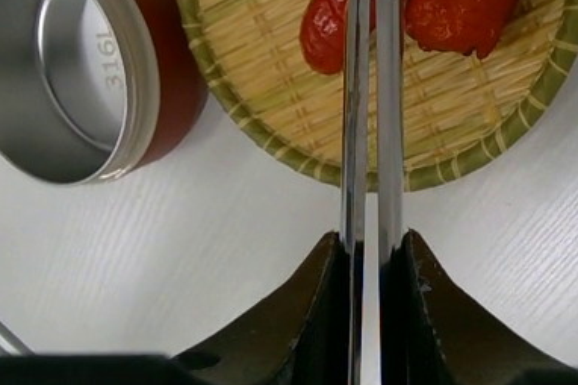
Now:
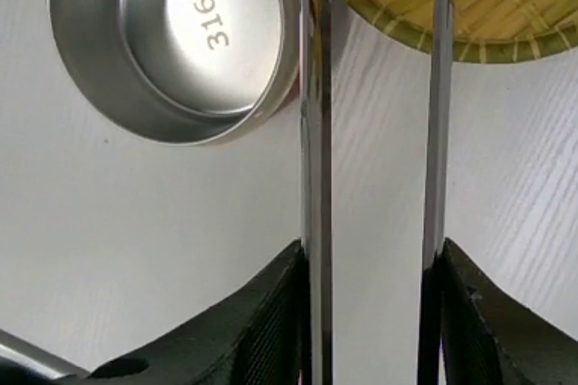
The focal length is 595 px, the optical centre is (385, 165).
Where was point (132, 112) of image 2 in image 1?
[21, 134]
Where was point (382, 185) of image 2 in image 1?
[239, 248]
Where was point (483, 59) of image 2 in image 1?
[317, 177]
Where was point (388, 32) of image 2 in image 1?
[241, 127]
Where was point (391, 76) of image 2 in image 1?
[257, 157]
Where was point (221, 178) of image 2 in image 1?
[112, 197]
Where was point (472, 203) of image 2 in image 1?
hidden
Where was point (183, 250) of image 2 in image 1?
[77, 247]
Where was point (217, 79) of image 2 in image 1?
[110, 115]
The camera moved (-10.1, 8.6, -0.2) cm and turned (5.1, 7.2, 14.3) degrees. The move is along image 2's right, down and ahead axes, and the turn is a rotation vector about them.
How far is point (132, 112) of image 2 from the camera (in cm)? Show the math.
Match in image 1: (21, 134)
Lens distortion: small
Corrected for the turn = (21, 134) rotated by (-5.1, -7.2, -14.3) degrees = (-82, 296)
Shift in x = -82 - 132 = -214 px
Pixels from centre = -82 - 385 = -467 px
Depth = (focal length * move right - pixels from centre * move ahead) / shift = (595 * (-10.1) - (-467) * (-0.2)) / (-214) = (-6009.5 - 93.4) / (-214) = -6102.9 / (-214) = 28.5 cm
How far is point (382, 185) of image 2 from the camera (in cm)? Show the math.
Match in image 1: (239, 248)
Lens distortion: small
Corrected for the turn = (239, 248) rotated by (-5.1, -7.2, -14.3) degrees = (188, 352)
Shift in x = 188 - 382 = -194 px
Pixels from centre = 188 - 385 = -197 px
Depth = (focal length * move right - pixels from centre * move ahead) / shift = (595 * (-10.1) - (-197) * (-0.2)) / (-194) = (-6009.5 - 39.4) / (-194) = -6048.9 / (-194) = 31.2 cm
